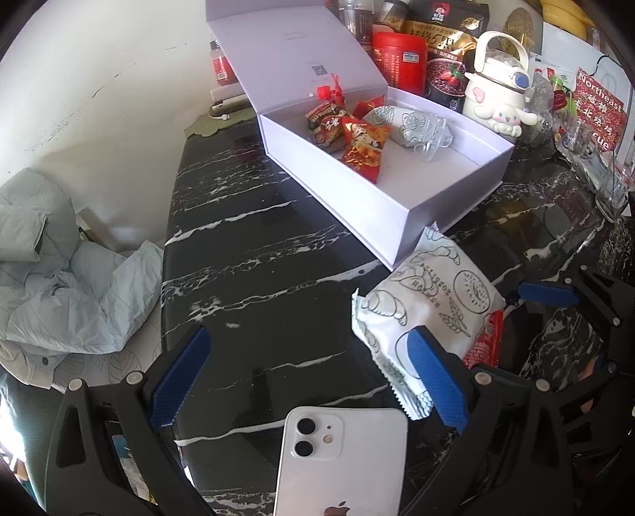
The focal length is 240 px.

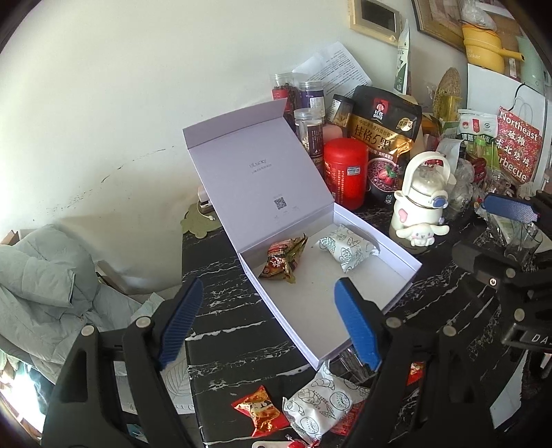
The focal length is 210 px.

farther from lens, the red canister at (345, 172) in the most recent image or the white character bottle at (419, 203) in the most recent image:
the red canister
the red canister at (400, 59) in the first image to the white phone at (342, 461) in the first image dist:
19.7 inches
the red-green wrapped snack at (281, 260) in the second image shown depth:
13.7 inches
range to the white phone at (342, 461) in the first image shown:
3.8 inches
